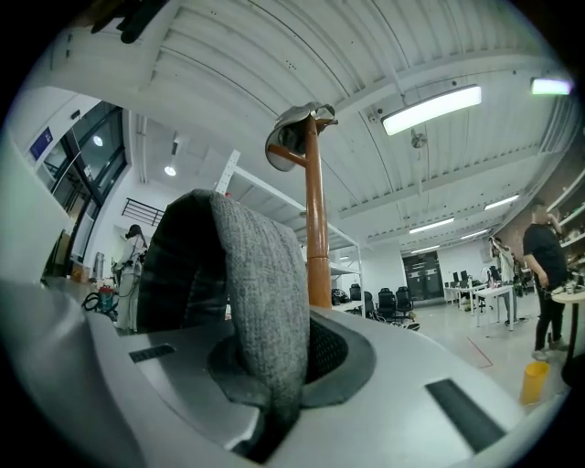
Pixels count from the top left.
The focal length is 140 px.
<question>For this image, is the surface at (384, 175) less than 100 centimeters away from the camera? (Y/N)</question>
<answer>N.</answer>
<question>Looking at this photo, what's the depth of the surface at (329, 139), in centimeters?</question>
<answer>152.3 centimeters.</answer>
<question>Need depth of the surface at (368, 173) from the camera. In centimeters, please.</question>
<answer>198.2 centimeters.</answer>
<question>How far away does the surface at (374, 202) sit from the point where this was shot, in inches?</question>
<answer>101.2 inches.</answer>
